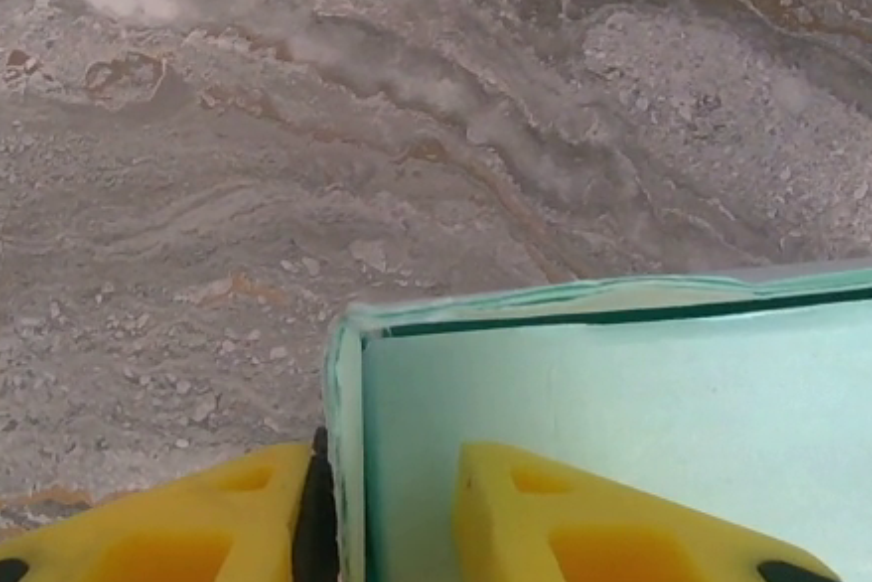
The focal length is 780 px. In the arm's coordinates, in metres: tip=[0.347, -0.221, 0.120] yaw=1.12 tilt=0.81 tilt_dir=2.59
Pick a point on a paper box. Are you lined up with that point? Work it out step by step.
Paper box: at (692, 410)
Going straight down, the gripper lands at: (392, 485)
Error right in the image ≈ 0.038 m
Error up in the image ≈ 0.008 m
Image right, in the arm's axes = (cos(yaw), sin(yaw)) = (cos(1.12), sin(1.12)) = (0.436, 0.900)
Image up, in the arm's axes = (-sin(yaw), cos(yaw)) = (-0.900, 0.436)
Move = error right × image right + error up × image up = 0.038 × (0.436, 0.900) + 0.008 × (-0.900, 0.436) = (0.009, 0.038) m
Goal = tip + move = (0.347, -0.221) + (0.009, 0.038) = (0.356, -0.183) m
Distance to move = √(0.009² + 0.038²) = 0.039 m
Lined up (within 0.02 m)? 0.039 ≥ 0.02, so no
